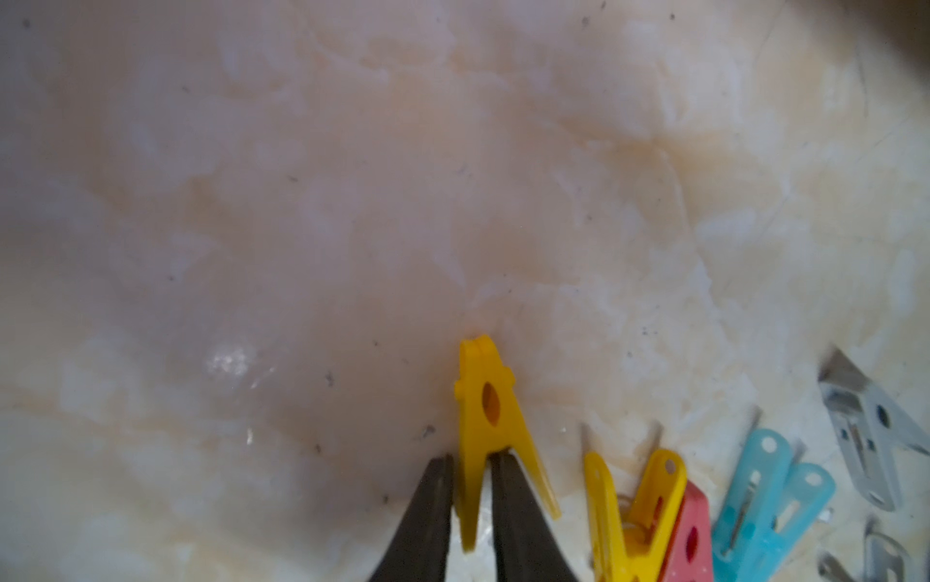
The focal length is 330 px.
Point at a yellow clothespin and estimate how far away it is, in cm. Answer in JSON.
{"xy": [627, 550], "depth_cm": 10.2}
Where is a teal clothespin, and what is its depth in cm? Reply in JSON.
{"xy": [780, 493], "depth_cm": 11.4}
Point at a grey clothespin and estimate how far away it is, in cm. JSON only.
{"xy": [854, 393], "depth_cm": 11.7}
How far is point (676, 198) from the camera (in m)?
0.106
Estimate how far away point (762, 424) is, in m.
0.121
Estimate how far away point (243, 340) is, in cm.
8.4
